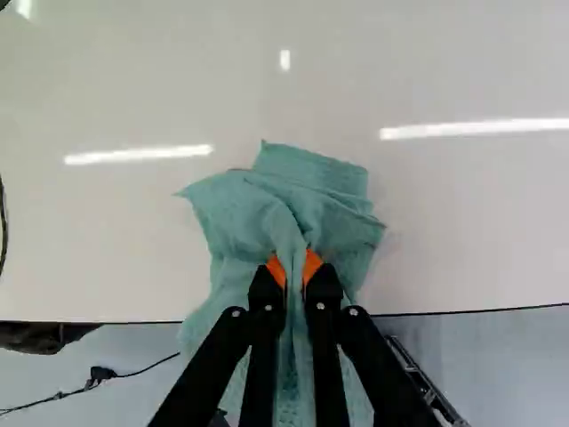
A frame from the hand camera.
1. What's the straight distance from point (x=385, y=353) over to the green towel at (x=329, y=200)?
about 10.9 centimetres
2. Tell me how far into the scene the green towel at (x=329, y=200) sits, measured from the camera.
about 17.3 centimetres
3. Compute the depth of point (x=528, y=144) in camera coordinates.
about 19.5 centimetres
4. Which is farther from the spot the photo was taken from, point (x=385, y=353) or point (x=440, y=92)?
point (x=440, y=92)
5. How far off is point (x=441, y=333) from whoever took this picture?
about 87.0 centimetres
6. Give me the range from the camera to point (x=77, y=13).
about 26.6 centimetres
